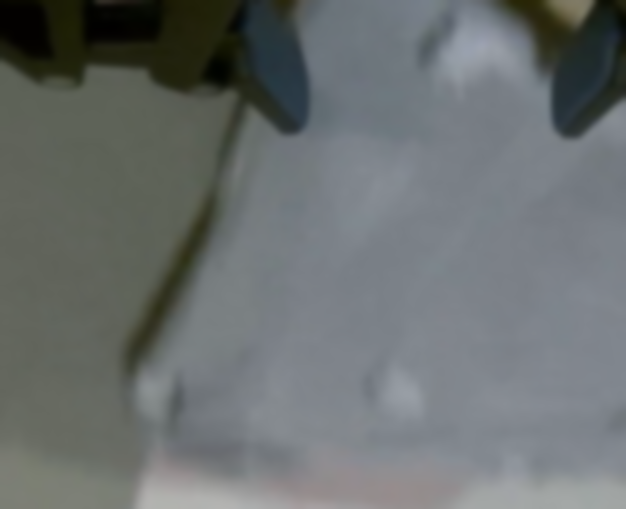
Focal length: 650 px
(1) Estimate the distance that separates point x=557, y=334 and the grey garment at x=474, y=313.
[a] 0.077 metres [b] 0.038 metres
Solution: b
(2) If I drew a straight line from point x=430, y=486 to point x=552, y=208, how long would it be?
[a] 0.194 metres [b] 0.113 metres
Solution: a
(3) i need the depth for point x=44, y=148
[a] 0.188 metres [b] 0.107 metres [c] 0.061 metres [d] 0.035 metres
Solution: a
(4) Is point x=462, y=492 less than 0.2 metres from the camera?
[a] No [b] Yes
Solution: a
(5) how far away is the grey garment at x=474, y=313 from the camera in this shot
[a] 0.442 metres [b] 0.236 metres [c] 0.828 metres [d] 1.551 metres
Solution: b
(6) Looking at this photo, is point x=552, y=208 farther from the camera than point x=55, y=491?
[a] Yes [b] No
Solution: b
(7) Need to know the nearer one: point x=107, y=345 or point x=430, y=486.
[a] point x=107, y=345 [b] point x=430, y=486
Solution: a
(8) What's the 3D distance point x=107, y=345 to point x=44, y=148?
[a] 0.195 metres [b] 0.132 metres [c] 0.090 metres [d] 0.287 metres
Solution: c
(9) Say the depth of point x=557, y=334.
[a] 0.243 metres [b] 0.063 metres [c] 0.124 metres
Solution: a
